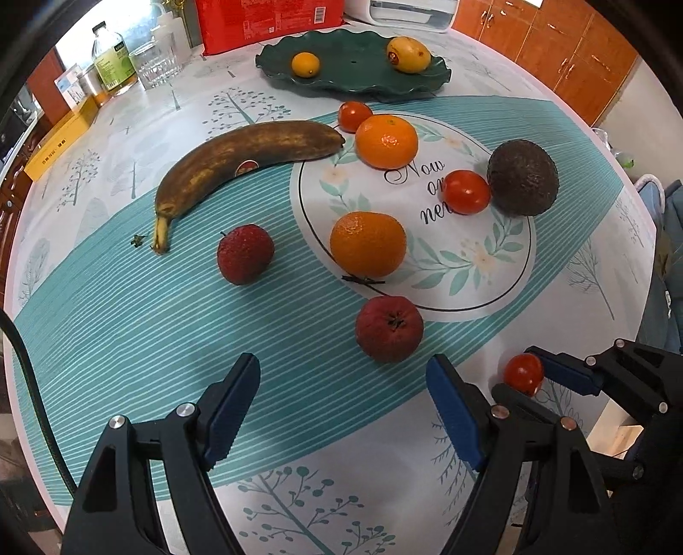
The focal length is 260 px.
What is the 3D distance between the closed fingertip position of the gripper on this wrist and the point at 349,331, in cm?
1.8

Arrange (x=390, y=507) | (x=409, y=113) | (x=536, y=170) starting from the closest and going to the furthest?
1. (x=390, y=507)
2. (x=536, y=170)
3. (x=409, y=113)

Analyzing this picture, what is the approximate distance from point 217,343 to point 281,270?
57mm

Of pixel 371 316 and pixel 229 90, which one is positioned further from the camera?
pixel 229 90

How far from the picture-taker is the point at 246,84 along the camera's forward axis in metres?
0.229

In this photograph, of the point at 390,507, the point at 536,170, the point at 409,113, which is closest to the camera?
the point at 390,507

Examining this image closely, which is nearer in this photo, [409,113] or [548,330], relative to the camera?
[548,330]

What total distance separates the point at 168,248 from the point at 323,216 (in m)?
0.112

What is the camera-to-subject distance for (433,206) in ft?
0.572

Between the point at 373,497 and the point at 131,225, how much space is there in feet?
0.851

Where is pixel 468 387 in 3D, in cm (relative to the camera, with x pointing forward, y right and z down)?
(8.5, 4.8, 3.7)

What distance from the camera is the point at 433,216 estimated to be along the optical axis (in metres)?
0.171

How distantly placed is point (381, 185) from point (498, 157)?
9.2 cm

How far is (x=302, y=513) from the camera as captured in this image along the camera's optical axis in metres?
0.107

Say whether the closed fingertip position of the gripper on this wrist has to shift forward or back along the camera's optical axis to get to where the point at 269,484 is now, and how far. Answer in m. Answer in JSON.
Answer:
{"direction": "back", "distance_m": 0.018}

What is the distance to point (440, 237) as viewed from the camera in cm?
16.6

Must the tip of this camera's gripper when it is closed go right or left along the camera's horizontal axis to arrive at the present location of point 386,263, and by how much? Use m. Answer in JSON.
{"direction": "right", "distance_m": 0.024}

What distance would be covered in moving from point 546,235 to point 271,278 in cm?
22.7

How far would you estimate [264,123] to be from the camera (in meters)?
0.154

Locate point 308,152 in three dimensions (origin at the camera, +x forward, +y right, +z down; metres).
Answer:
(0.167, -0.022, -0.097)

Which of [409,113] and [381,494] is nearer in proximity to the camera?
[381,494]

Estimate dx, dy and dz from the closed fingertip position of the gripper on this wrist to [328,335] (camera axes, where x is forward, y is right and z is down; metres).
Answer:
(0.012, -0.006, -0.009)

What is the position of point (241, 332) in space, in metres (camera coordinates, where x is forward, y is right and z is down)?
(0.140, -0.055, 0.025)

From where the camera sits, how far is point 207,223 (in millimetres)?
162

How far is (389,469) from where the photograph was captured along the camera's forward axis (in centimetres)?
11.9

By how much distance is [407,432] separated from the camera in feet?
0.413

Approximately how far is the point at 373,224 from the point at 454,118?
0.205 metres
